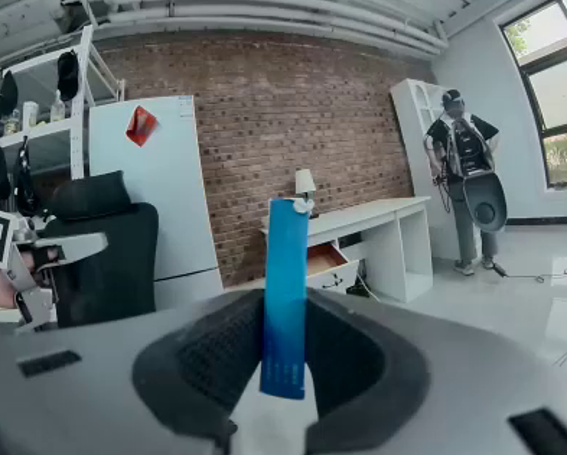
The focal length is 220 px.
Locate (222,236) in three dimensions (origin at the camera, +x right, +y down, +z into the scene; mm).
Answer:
(-443, 70, 1582)

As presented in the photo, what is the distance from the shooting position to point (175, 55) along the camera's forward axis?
1.292 m

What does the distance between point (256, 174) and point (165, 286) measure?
1031 mm

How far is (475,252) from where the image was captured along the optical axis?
152.2 centimetres

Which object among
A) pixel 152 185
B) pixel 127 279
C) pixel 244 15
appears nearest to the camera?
pixel 127 279

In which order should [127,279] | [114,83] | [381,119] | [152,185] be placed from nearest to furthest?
[127,279]
[152,185]
[114,83]
[381,119]

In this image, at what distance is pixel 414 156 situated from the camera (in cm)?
198.0

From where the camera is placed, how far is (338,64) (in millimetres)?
1778

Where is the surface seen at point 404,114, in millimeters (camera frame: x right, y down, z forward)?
(1291, -1136, 1902)

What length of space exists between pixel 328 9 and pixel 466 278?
2582mm

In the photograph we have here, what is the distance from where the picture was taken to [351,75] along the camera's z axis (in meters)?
1.836

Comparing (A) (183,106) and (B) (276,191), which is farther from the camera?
(B) (276,191)

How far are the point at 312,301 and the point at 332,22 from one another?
7.807 ft

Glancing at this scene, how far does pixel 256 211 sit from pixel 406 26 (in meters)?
2.523

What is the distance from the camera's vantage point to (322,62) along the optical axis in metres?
1.719

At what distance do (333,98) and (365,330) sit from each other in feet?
7.092

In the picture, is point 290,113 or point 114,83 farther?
point 290,113

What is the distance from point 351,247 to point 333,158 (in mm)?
794

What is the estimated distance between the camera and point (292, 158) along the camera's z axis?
1.705 metres

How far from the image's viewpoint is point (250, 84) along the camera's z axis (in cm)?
152.6

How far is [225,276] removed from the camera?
1.612m

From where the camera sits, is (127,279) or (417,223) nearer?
(127,279)

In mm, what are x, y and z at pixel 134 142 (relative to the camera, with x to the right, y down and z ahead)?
(-667, -354, 805)
